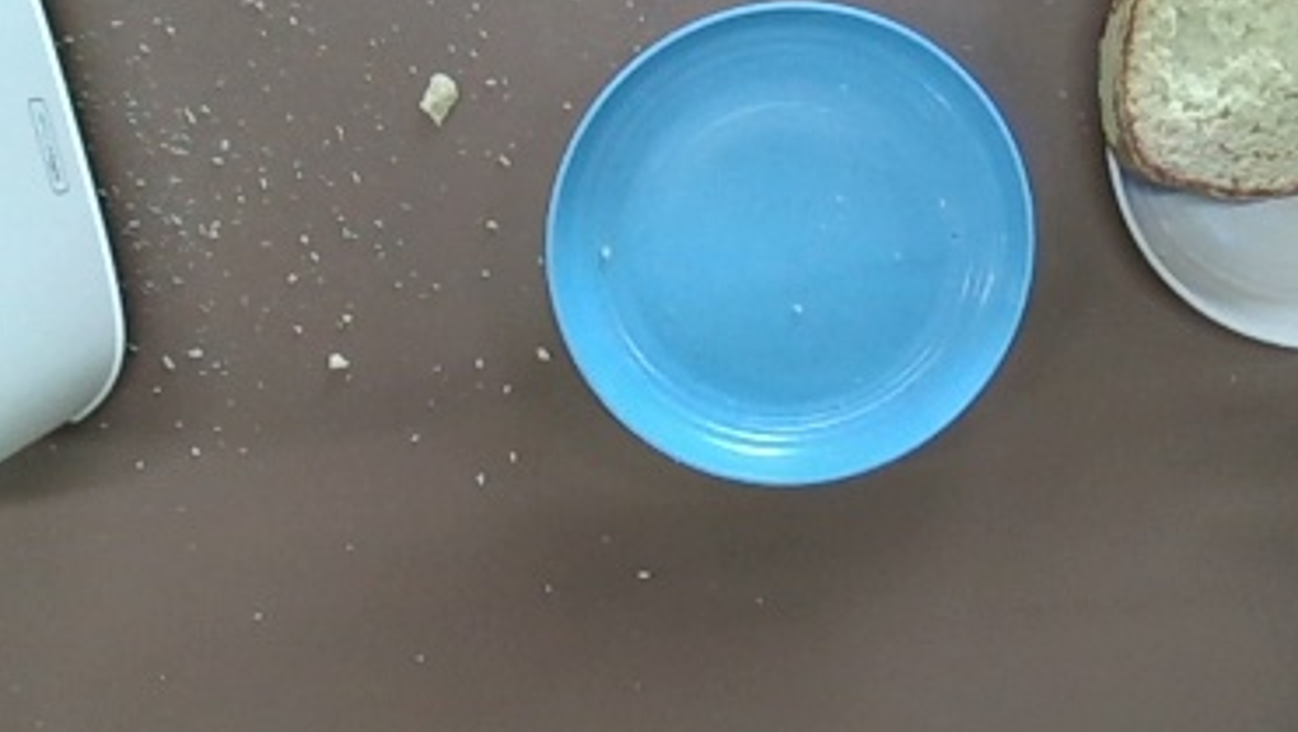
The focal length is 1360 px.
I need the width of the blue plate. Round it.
20 cm
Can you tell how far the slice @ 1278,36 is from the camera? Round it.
Roughly 52 cm.
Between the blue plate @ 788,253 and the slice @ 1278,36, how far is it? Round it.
21 cm or so.
